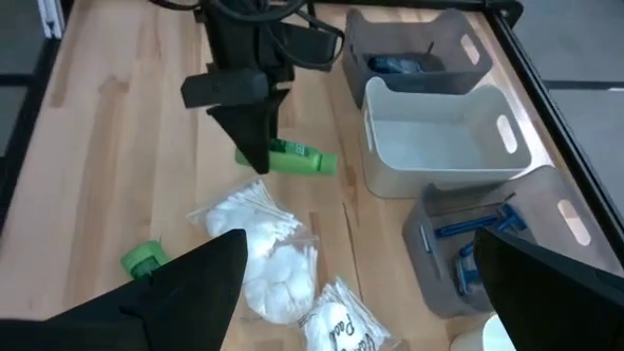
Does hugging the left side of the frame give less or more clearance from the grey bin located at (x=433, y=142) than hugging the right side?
More.
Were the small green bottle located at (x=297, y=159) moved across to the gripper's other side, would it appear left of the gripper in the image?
No.
